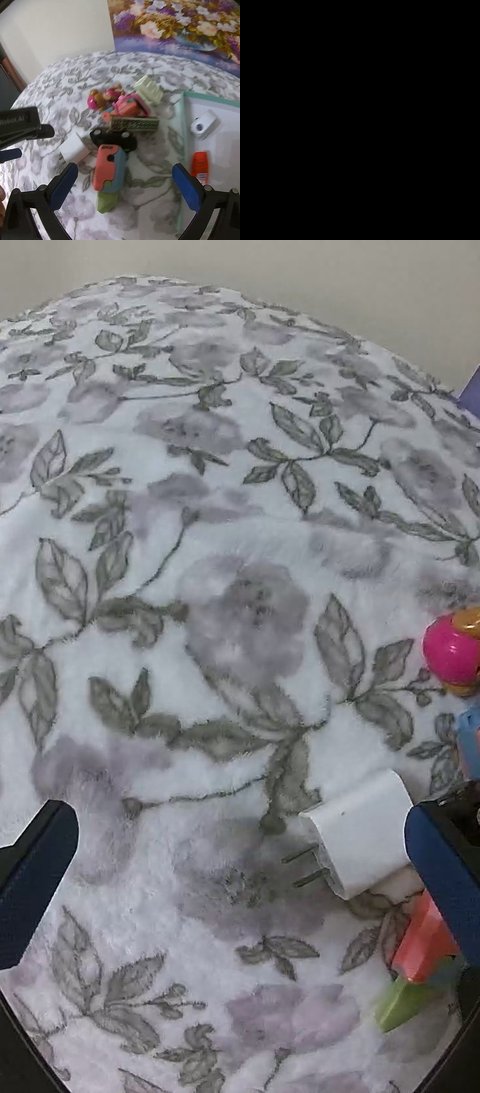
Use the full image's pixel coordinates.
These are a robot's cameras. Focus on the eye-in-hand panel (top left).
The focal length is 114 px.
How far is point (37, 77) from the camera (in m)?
0.46
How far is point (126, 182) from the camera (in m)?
0.15
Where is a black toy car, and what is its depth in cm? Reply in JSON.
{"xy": [115, 138], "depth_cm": 15.9}
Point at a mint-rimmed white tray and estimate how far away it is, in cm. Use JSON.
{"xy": [184, 129], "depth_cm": 16.1}
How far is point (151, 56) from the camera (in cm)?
32.3
